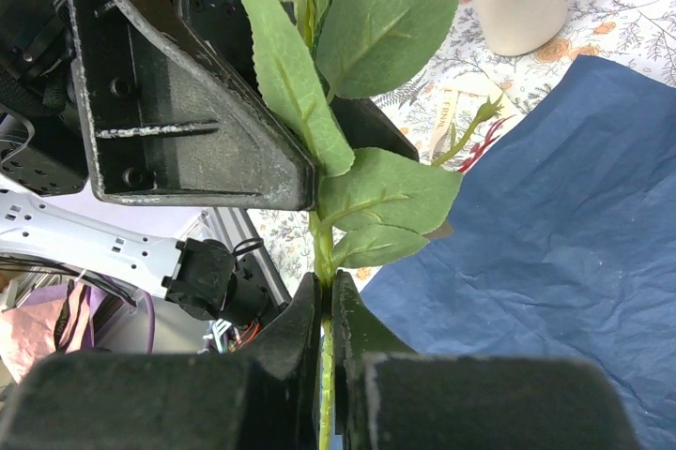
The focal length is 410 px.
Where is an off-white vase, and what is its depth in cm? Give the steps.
Location: (521, 22)
Endpoints: (482, 28), (560, 28)
Apparent size = 560 - 482 = 78 px
Actual size ≈ 9.2 cm
Distance = focal length × actual size / apparent size = 410 × 9.2 / 78 = 48.4 cm
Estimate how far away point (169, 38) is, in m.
0.115
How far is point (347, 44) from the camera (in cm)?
10.6
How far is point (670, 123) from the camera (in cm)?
36.1
